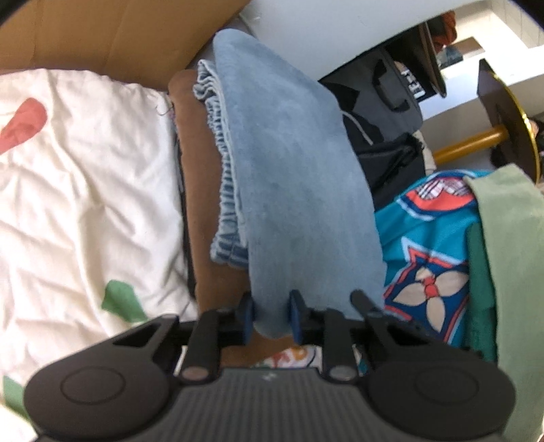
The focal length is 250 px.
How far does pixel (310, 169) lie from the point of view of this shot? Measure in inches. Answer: It's roughly 8.5 in from the lens.
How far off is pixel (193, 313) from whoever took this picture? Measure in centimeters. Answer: It's roughly 24.1 cm from the lens.
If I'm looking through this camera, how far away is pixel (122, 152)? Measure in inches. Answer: It's about 9.1 in away.
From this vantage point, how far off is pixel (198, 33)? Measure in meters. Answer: Approximately 0.215 m.
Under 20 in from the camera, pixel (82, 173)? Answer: yes
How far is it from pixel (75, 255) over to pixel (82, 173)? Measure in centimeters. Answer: Approximately 8.3 cm.
